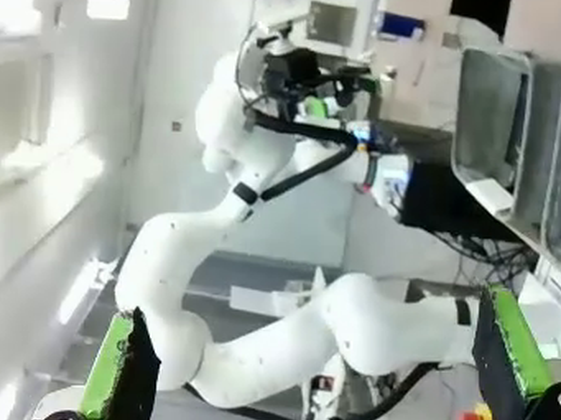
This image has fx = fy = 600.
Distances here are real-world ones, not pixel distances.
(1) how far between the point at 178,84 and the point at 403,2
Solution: 3.72m.
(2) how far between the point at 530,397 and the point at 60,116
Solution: 3.74m.
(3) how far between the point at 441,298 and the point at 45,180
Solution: 2.94m.
